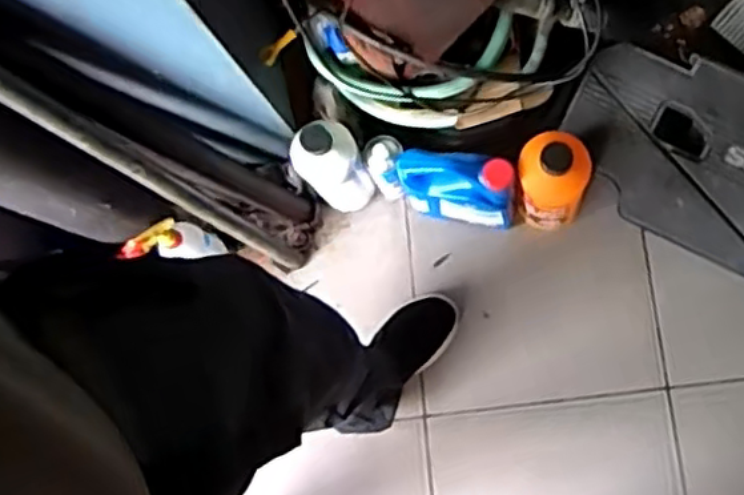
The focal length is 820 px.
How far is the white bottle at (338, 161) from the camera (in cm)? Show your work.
Edges: (309, 122), (355, 212)
Physical size ≈ 16.9 cm
Size in the image = √((355 − 309)² + (212 − 122)²) = 101 px
Distance = focal length × physical size ÷ size in the image = 820 × 16.9 ÷ 101 = 137.2 cm
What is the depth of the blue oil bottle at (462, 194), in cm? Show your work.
Edges: (394, 172), (516, 190)
Physical size ≈ 20.6 cm
Size in the image = √((516 − 394)² + (190 − 172)²) = 123 px
Distance = focal length × physical size ÷ size in the image = 820 × 20.6 ÷ 123 = 137.3 cm
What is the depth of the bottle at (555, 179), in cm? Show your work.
Edges: (555, 130), (555, 228)
Physical size ≈ 15.9 cm
Size in the image = 228 − 130 = 98 px
Distance = focal length × physical size ÷ size in the image = 820 × 15.9 ÷ 98 = 133.0 cm
